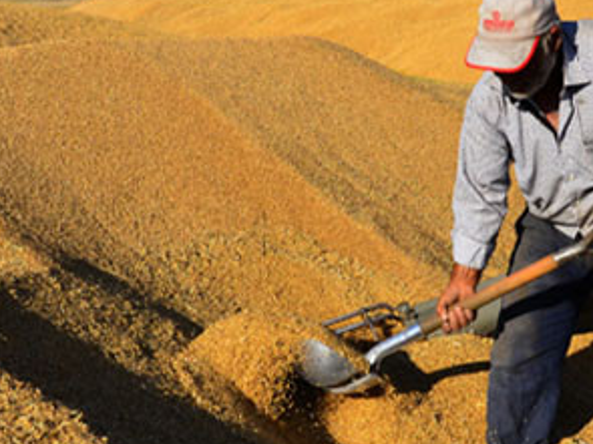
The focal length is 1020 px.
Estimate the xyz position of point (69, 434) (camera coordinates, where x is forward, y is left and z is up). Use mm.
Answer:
(2524, 556, -519)

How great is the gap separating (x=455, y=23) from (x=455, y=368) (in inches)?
454

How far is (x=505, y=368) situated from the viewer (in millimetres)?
3131

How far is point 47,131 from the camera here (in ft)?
15.9

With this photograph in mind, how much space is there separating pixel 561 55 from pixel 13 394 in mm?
1718

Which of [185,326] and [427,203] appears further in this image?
[427,203]

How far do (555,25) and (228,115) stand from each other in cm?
308

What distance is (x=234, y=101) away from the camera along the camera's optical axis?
582 centimetres

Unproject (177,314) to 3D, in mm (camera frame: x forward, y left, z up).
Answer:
(3954, 458, -355)

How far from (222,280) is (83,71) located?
179cm

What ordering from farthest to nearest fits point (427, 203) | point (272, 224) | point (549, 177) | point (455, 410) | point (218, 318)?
point (427, 203) > point (272, 224) > point (218, 318) > point (455, 410) > point (549, 177)

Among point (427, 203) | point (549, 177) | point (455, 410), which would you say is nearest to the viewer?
point (549, 177)

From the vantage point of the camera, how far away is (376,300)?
14.4 feet

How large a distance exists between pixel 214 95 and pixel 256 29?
10.8 metres

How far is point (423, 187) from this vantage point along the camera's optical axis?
5.98m

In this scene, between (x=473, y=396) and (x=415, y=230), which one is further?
(x=415, y=230)

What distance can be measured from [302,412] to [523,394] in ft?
2.45

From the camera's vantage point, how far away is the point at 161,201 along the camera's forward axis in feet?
15.3

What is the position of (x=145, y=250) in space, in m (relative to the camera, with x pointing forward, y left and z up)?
(4.34, 0.64, -0.12)

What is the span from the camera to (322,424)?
3456 mm

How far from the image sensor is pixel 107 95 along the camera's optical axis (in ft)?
17.6

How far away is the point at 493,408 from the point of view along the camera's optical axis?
3.21 metres

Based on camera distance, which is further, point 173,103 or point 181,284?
point 173,103
